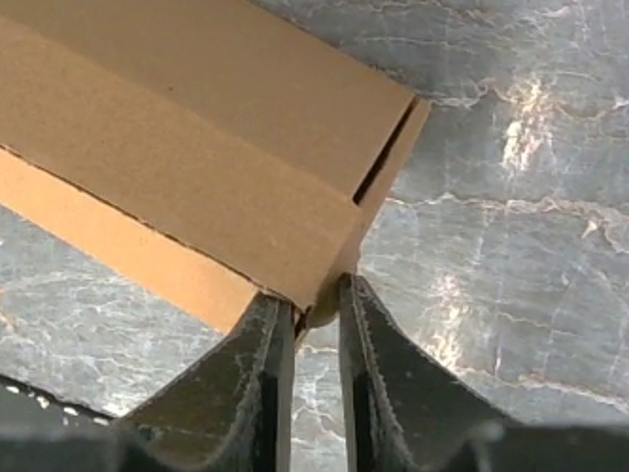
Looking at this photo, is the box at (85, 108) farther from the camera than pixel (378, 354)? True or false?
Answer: True.
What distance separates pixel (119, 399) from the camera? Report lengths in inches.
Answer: 13.1 in.
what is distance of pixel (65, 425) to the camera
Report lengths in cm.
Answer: 34.0 cm.
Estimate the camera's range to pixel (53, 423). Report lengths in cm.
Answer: 34.2 cm.
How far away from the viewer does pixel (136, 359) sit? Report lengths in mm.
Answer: 324 mm.
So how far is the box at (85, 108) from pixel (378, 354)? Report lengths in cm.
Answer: 8.6 cm.
